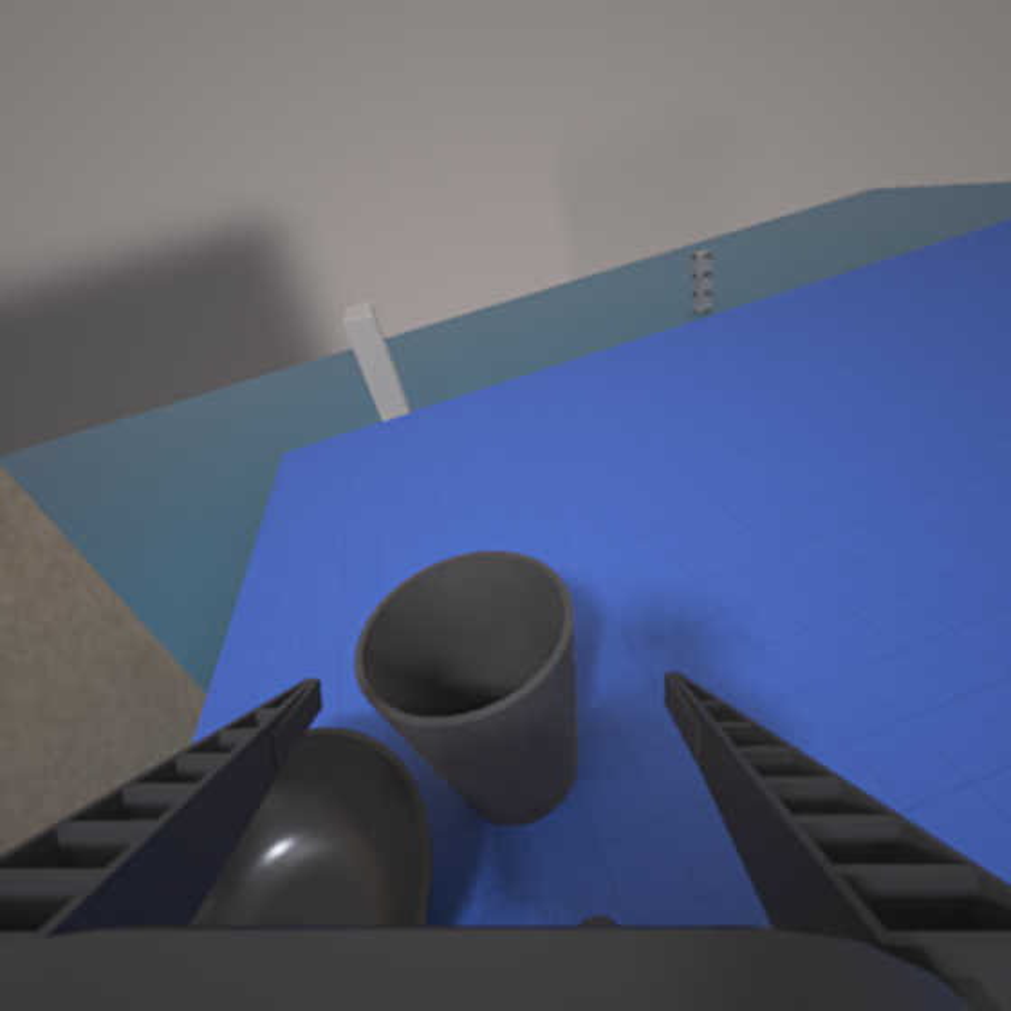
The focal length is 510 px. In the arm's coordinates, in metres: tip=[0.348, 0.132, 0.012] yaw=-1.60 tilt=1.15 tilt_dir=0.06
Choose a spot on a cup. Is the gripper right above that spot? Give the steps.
Cup: pixel (468, 665)
Going straight down, the gripper lands at: (559, 861)
Error right in the picture ≈ -0.033 m
Error up in the picture ≈ 0.072 m
Picture right, in the arm's axes = (cos(yaw), sin(yaw)) = (cos(-1.60), sin(-1.60)) = (-0.029, -1.000)
Picture up, in the arm's axes = (-sin(yaw), cos(yaw)) = (1.000, -0.029)
Move = error right × picture right + error up × picture up = -0.033 × (-0.029, -1.000) + 0.072 × (1.000, -0.029) = (0.073, 0.031) m
New position = tip + move = (0.348, 0.132) + (0.073, 0.031) = (0.421, 0.163) m
Length of the move = √(0.073² + 0.031²) = 0.079 m
Lined up (within 0.02 m)? 0.079 ≥ 0.02, so no
